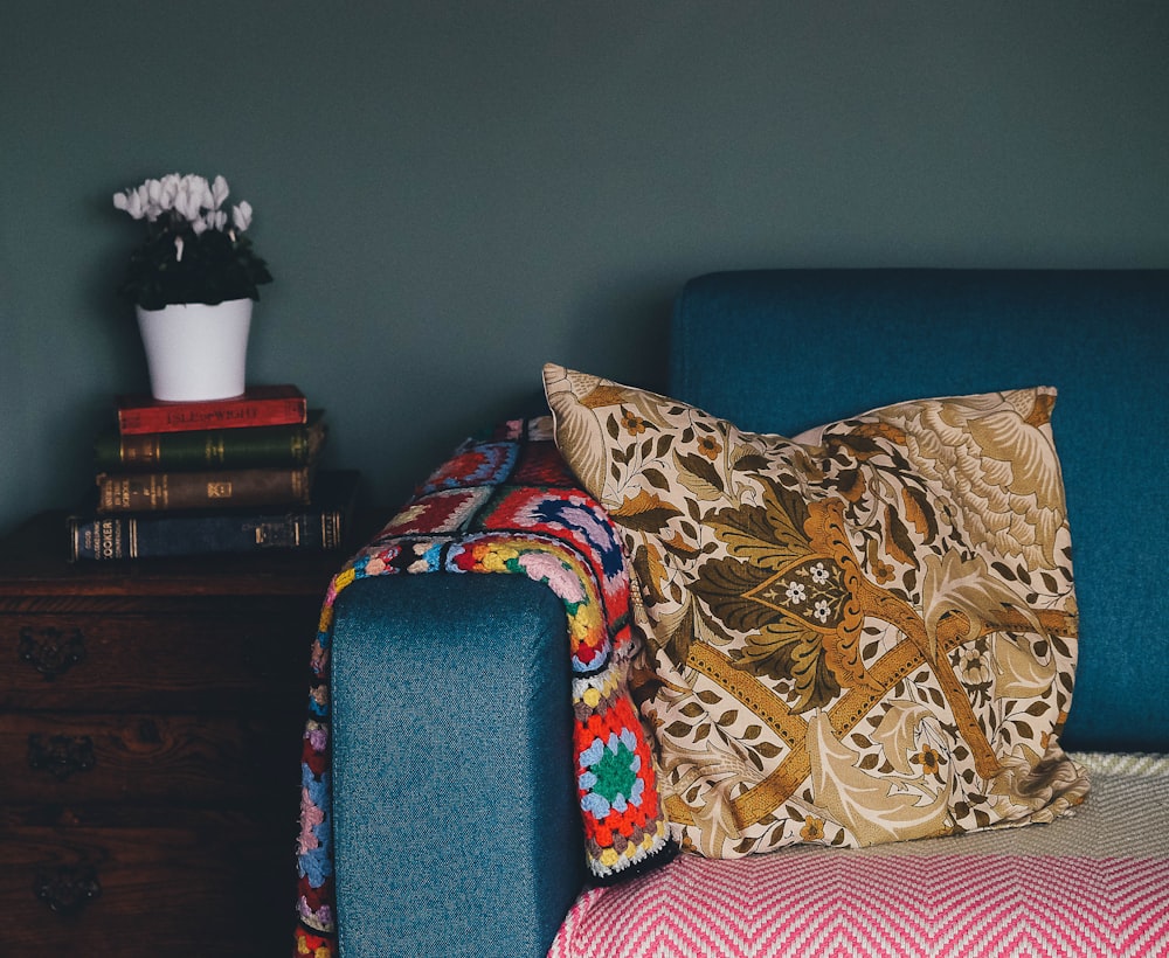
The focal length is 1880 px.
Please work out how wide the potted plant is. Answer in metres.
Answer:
~0.15 metres
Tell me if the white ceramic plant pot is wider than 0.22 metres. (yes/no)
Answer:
no
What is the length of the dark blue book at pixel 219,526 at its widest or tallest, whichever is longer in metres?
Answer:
~0.28 metres
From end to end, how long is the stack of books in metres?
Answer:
~0.29 metres
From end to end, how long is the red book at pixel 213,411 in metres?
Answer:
~0.19 metres
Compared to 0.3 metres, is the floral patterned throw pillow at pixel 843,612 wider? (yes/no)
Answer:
yes
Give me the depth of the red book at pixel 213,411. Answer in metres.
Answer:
~1.91 metres
